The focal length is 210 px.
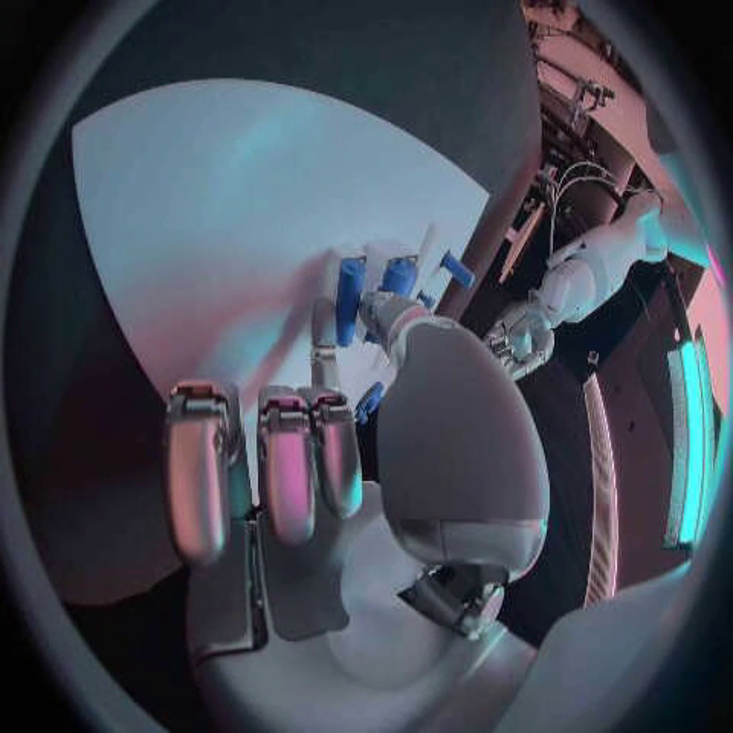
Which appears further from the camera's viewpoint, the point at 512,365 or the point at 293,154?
the point at 512,365

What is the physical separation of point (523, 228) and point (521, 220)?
7.2 centimetres

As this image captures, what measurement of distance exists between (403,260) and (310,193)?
0.080m

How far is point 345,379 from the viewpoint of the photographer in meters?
0.248

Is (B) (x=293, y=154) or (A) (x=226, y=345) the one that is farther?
(A) (x=226, y=345)

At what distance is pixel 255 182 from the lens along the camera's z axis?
0.209 ft

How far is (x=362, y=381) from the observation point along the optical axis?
296 millimetres

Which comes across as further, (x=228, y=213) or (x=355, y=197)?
(x=355, y=197)

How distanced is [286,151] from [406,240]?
12.4 centimetres

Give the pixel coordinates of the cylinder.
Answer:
(353, 298)

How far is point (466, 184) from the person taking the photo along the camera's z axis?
0.564 feet

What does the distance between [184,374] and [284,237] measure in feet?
0.259

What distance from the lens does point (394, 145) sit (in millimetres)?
95

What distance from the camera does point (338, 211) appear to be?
0.102 metres

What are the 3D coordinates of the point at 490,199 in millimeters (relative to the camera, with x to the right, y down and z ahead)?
(205, -211, 245)

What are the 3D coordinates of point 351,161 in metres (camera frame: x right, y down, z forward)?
(-0.005, -0.085, 0.086)

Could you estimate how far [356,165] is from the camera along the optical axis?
9.0cm

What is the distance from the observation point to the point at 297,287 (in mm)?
115
